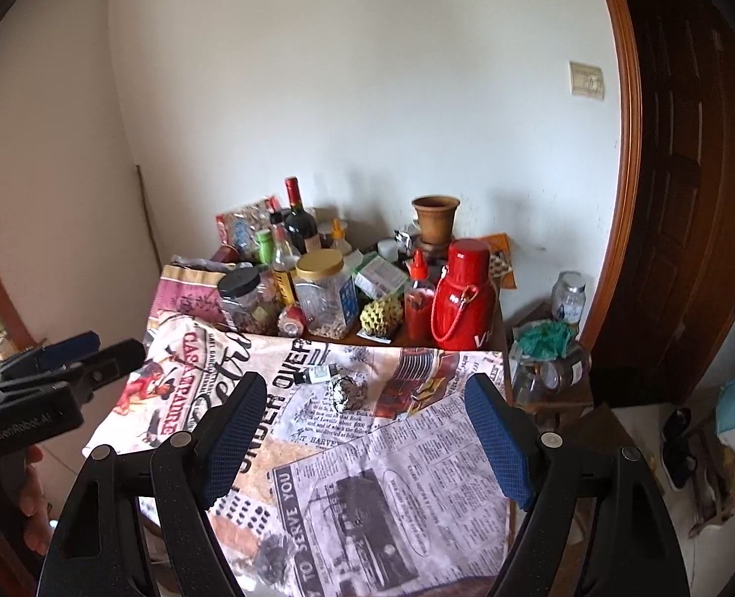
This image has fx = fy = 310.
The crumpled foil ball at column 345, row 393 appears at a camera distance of 42.3 cm.
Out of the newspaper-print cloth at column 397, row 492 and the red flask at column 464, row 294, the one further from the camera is the red flask.
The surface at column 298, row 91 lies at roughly 59.8 cm from the camera.
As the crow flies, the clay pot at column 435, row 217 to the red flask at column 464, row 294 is 14.7 cm.
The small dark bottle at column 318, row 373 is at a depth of 50.4 cm.
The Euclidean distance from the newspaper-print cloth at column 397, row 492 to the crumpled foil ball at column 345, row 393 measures 16.0 cm.
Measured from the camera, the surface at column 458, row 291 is 43.3 cm away.
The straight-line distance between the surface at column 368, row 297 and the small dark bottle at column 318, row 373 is 20.7 cm.
